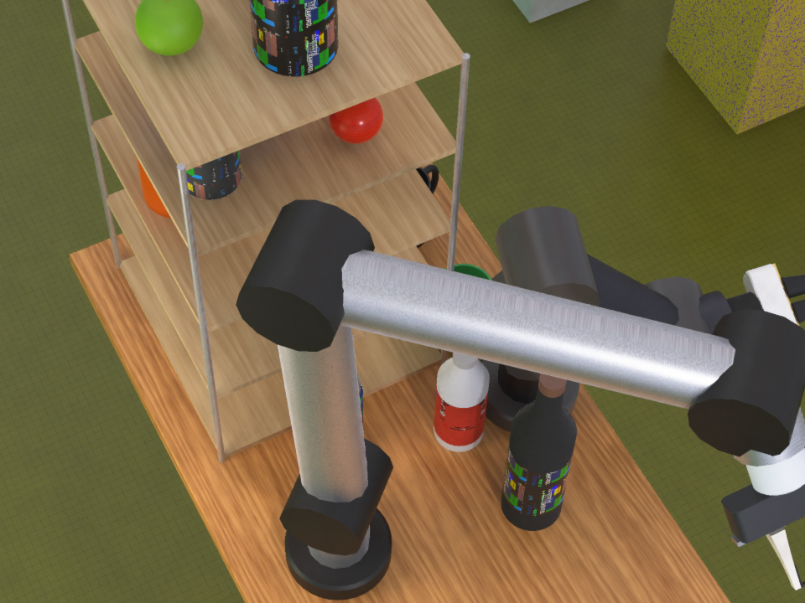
Looking through the camera, the spot at (x=696, y=71) is about 12.1 feet away.
Looking through the camera, the bottle @ (x=460, y=403) is about 6.9 feet away.
Looking through the camera, the spot at (x=576, y=232) is about 6.6 feet away.
